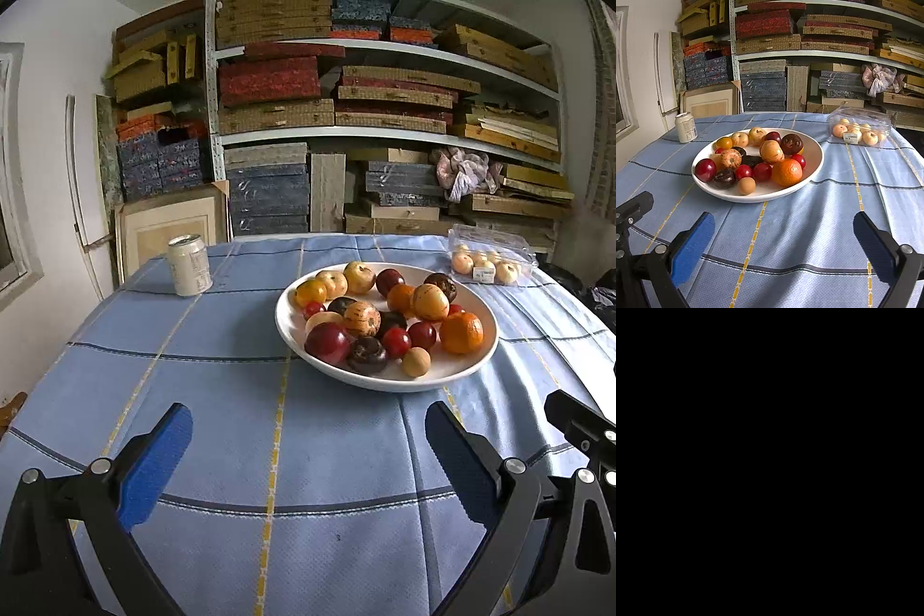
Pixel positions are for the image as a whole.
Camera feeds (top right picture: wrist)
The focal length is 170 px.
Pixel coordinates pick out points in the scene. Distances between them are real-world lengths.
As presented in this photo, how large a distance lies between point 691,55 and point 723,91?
2.060 feet

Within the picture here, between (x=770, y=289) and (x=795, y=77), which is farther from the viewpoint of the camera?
(x=795, y=77)

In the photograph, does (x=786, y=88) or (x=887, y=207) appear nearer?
(x=887, y=207)

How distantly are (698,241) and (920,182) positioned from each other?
1.259 ft

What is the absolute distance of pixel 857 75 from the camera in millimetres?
1096

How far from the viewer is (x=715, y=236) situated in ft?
0.670

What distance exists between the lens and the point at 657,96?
1.242 m

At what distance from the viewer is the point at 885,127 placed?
1.101ft

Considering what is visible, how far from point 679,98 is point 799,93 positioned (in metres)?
1.172

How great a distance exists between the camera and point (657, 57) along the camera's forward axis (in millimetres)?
1105

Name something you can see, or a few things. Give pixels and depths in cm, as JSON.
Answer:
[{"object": "white plate", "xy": [814, 172], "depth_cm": 25.3}, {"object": "dark red plum", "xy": [705, 170], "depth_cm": 27.2}, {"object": "white drink can", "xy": [685, 128], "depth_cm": 47.7}]

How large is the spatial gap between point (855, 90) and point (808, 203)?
48.48 inches

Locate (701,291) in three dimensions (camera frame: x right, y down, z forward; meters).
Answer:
(-0.084, 0.153, 0.134)

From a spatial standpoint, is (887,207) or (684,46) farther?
(684,46)

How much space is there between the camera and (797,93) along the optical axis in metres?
1.322

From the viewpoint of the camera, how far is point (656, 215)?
0.238 meters

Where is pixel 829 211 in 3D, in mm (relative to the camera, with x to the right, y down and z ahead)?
(86, 83, 225)

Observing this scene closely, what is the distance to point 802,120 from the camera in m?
0.568
